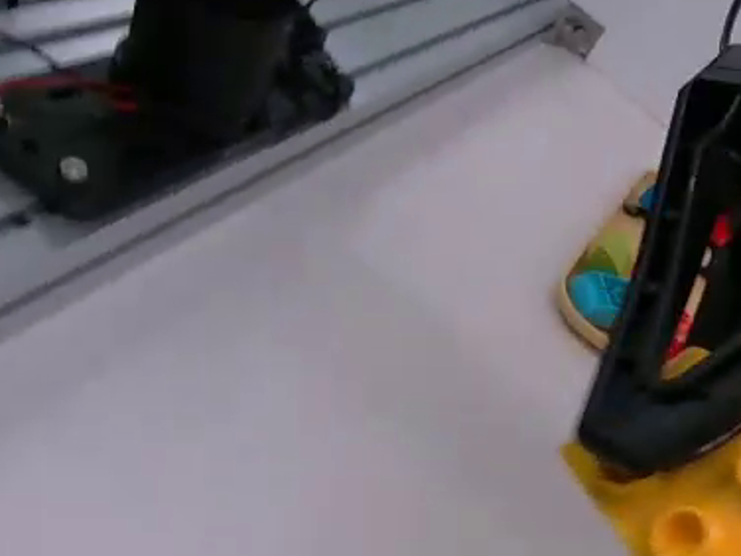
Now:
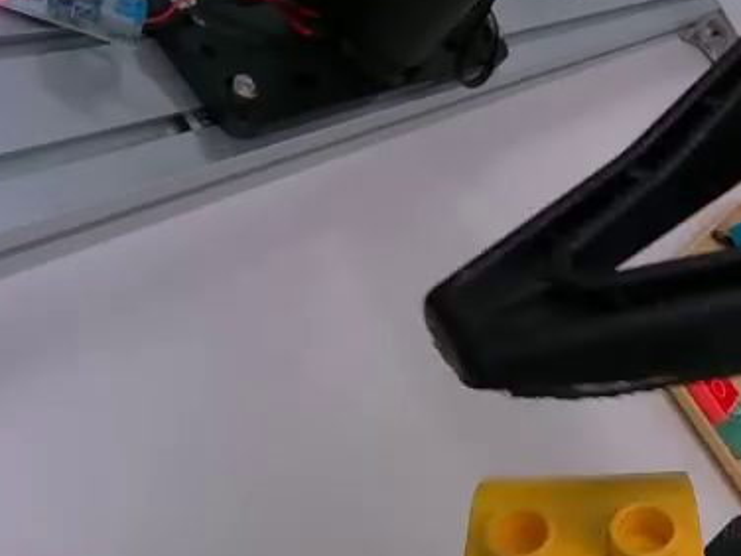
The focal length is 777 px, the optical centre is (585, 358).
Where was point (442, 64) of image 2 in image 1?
[282, 107]
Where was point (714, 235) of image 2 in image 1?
[626, 209]
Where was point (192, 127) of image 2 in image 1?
[31, 221]
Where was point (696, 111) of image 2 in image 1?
moved
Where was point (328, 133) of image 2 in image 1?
[184, 199]
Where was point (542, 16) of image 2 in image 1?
[385, 48]
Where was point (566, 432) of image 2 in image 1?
[514, 425]
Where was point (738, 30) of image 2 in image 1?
[595, 19]
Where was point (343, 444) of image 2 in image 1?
[276, 489]
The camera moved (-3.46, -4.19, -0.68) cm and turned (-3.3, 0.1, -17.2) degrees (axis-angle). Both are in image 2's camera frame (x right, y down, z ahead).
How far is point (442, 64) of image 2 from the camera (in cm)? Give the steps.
In image 1: (282, 107)
Lens distortion: small
Corrected for the turn = (282, 107) rotated by (3.3, -0.1, 17.2) degrees = (370, -24)
Parallax in y = -24 − 64 = -88 px
Pixels from centre = -24 − 358 = -382 px
Depth = (focal length × move down − pixels from centre × move ahead) ÷ parallax = (777 × (-4.19) − (-382) × (-0.68)) ÷ (-88) = (-3255.63 − 259.76) ÷ (-88) = -3515.39 ÷ (-88) = 39.9 cm
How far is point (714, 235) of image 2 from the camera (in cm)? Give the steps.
In image 1: (626, 209)
Lens distortion: small
Corrected for the turn = (626, 209) rotated by (3.3, -0.1, 17.2) degrees = (675, 182)
Parallax in y = 182 − 235 = -53 px
Pixels from centre = 182 − 358 = -176 px
Depth = (focal length × move down − pixels from centre × move ahead) ÷ parallax = (777 × (-4.19) − (-176) × (-0.68)) ÷ (-53) = (-3255.63 − 119.68) ÷ (-53) = -3375.31 ÷ (-53) = 63.7 cm
